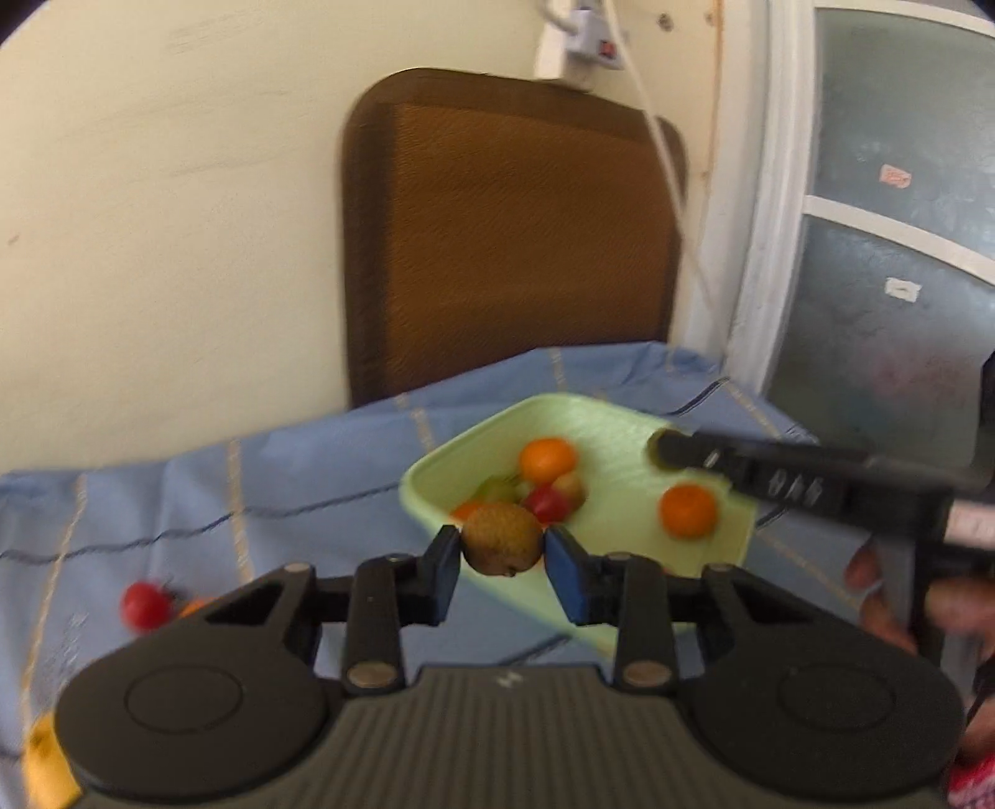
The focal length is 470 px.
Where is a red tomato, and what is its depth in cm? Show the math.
Pixel: (544, 501)
Endpoints: (532, 490), (563, 519)
Apparent size = sqrt((563 - 532)^2 + (519 - 490)^2) = 42 px
Physical size ≈ 2.7 cm
Depth = focal length * physical size / apparent size = 470 * 2.7 / 42 = 30.2 cm
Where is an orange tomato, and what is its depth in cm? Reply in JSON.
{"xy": [689, 509], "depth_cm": 26.8}
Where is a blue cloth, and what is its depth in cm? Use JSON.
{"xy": [212, 518], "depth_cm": 26.5}
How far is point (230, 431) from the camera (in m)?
0.35
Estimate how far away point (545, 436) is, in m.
0.34
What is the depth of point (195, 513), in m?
0.27
